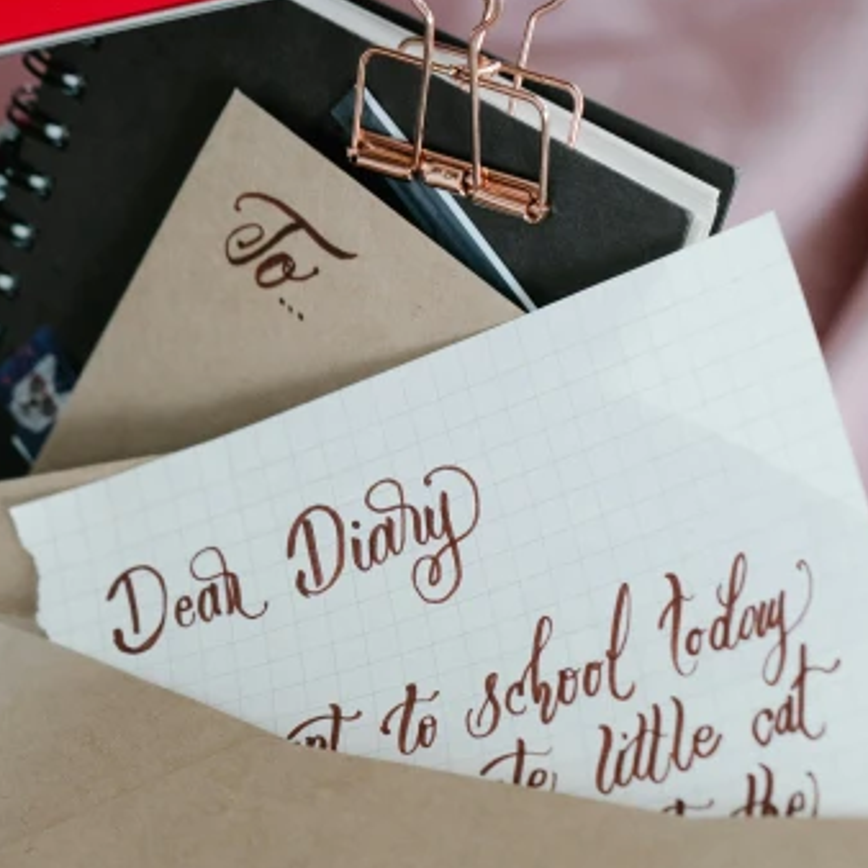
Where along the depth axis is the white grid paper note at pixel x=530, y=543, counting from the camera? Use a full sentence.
The white grid paper note at pixel x=530, y=543 appears at a camera distance of 45.6 cm.

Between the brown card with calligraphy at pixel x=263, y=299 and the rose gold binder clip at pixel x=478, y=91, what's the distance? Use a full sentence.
The distance separating the brown card with calligraphy at pixel x=263, y=299 and the rose gold binder clip at pixel x=478, y=91 is roughly 5.2 cm.

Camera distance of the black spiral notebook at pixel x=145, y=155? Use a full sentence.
Relative to the camera, the black spiral notebook at pixel x=145, y=155 sits at a depth of 52.3 cm.

